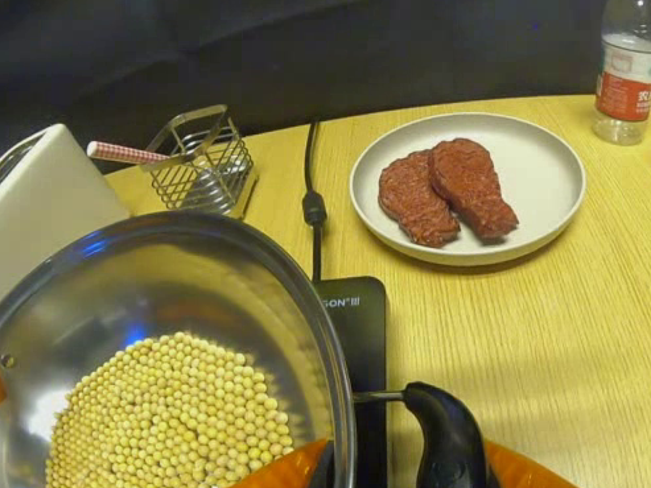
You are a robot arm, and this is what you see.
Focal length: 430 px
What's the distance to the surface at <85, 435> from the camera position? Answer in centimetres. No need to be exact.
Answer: I'd estimate 20 cm.
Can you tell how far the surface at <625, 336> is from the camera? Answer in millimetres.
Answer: I'd say 227 mm.
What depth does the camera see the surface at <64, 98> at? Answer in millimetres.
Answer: The camera is 461 mm from the surface at <64, 98>.
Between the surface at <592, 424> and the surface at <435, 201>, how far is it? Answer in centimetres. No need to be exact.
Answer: Approximately 23 cm.
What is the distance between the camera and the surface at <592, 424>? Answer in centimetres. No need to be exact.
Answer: Around 20 cm.
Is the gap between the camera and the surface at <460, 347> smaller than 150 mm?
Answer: Nope
